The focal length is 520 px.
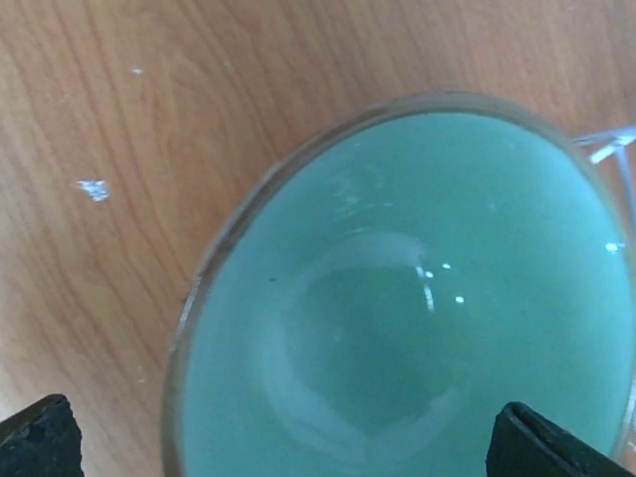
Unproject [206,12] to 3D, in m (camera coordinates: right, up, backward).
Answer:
(-0.031, 0.062, -0.141)

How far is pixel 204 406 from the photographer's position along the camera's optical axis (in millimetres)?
103

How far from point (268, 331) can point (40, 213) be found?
0.07 metres

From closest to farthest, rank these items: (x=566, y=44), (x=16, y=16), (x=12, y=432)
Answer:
(x=12, y=432), (x=16, y=16), (x=566, y=44)

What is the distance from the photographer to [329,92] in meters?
0.16

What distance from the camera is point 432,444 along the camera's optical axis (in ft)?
0.50

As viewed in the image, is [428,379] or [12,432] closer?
[12,432]

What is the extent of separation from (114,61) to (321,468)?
0.12 meters

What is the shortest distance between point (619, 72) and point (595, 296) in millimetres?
119

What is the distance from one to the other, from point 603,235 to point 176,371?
0.10 metres

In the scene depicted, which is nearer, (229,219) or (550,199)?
(550,199)

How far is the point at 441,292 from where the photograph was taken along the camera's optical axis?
15.4cm

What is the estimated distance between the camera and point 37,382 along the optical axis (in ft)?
0.43

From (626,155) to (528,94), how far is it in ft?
0.19

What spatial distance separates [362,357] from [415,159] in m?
0.06

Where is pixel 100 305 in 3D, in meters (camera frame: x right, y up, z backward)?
(-0.059, -0.018, -0.137)

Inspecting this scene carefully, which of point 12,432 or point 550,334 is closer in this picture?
point 12,432

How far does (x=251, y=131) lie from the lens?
150 millimetres

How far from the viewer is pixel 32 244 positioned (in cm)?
12.8

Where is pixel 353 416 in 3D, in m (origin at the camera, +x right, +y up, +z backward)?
(0.010, -0.052, -0.151)

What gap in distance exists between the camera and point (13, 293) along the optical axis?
0.418ft

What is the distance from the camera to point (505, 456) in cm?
9.3

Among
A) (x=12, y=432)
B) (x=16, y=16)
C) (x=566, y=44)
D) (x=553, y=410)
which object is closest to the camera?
(x=12, y=432)
